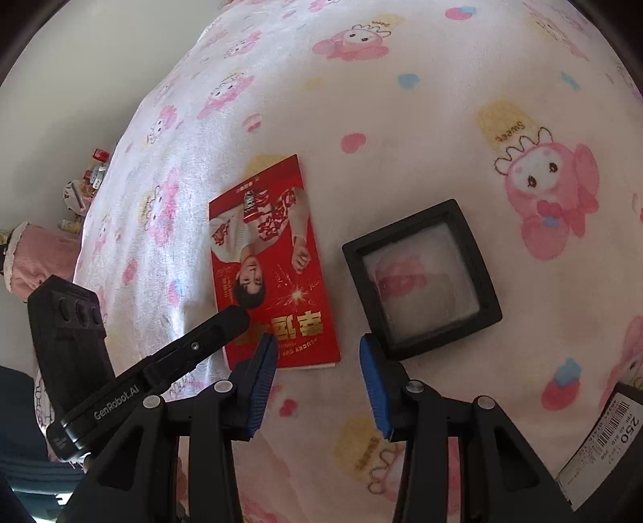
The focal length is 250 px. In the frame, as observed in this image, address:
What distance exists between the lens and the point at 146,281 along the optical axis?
22.3 cm

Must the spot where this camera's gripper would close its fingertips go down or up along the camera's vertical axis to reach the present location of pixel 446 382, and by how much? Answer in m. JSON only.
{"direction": "down", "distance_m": 0.022}

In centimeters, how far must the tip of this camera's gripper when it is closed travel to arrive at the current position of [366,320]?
2.9

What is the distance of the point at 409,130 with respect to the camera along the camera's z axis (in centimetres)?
13.2

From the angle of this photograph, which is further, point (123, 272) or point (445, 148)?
point (123, 272)

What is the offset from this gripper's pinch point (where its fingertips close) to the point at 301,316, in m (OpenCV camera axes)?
(-0.011, -0.012, 0.016)

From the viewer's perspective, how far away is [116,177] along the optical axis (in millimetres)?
336

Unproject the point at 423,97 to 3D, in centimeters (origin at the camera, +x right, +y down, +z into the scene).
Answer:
(7.3, -12.3, 12.8)

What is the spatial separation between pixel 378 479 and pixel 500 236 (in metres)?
0.163

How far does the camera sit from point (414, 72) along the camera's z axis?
0.130 metres

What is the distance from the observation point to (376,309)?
12.6 centimetres

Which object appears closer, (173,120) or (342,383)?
(342,383)

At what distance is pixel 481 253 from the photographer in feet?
0.371

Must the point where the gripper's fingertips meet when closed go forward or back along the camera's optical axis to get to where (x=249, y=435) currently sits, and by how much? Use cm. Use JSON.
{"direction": "back", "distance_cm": 6.4}

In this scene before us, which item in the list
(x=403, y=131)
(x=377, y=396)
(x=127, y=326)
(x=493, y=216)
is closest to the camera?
(x=377, y=396)

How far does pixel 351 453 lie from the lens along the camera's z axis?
4.94 inches

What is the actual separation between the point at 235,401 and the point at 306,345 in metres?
0.072

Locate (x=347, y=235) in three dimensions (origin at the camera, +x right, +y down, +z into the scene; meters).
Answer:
(0.017, -0.023, 0.143)

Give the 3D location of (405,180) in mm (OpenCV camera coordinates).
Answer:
(51, -56, 131)

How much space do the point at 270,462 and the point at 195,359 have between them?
0.343 feet

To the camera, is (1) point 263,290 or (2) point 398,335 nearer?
(2) point 398,335

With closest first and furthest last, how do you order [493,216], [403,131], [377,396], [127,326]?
[377,396], [493,216], [403,131], [127,326]

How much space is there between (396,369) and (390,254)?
69 millimetres

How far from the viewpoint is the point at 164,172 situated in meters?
0.242

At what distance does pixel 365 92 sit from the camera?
14.8 cm

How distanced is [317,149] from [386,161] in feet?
0.164

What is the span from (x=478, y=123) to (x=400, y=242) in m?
0.099
